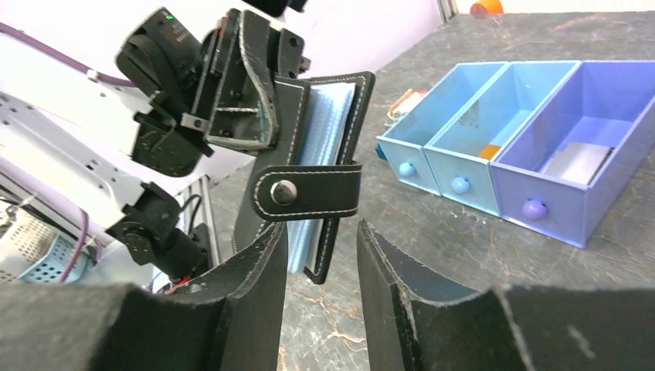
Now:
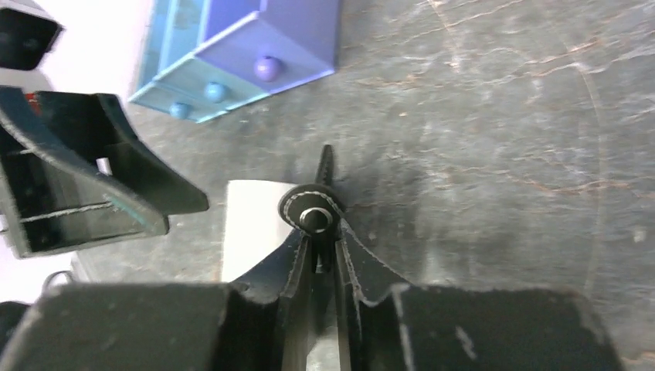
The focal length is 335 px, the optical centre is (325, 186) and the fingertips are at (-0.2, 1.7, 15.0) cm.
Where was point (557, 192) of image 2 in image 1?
out of view
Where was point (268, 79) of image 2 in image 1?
[530, 217]
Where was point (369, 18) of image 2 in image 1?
[646, 235]
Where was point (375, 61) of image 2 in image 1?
[635, 271]
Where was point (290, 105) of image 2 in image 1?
[514, 238]
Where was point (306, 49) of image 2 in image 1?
[585, 224]
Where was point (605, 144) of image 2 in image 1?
out of view
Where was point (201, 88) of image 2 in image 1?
[449, 174]
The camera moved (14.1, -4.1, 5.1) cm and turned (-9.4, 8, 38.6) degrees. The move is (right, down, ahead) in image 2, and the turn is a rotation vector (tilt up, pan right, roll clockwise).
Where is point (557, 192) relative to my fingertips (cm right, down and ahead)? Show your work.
Match in image 1: out of view, so can't triangulate
Depth ≈ 14.0 cm
Right of the camera = (x - centre x) × depth / focal length = (557 - 325) × 14.0 / 335 = 9.7 cm
Down from the camera = (y - centre y) × depth / focal length = (192 - 186) × 14.0 / 335 = 0.3 cm
From the fingertips = (right, down, depth) - fingertips = (9.7, 0.3, 14.0) - (-0.2, 1.7, 15.0) = (9.9, -1.4, -1.0) cm
Between the fingers? no
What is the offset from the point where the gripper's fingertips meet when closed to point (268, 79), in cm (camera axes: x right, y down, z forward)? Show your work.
Match in image 1: (530, 217)
Lens distortion: small
Corrected for the turn = (530, 217) rotated by (9.4, -8, -38.6) degrees = (437, 51)
Disparity in x = 437 - 268 = 169 px
Pixels from centre = 437 - 325 = 112 px
Depth = (focal length × move right - pixels from centre × move ahead) / disparity = (335 × 14.1 - 112 × 5.1) / 169 = (4723.5 - 571.2) / 169 = 4152.3 / 169 = 24.6 cm
Right of the camera = (x - centre x) × depth / focal length = (268 - 325) × 24.6 / 335 = -4.2 cm
Down from the camera = (y - centre y) × depth / focal length = (79 - 186) × 24.6 / 335 = -7.9 cm
From the fingertips = (right, down, depth) - fingertips = (-4.2, -7.9, 24.6) - (-0.2, 1.7, 15.0) = (-4.0, -9.6, 9.6) cm
Between the fingers? no
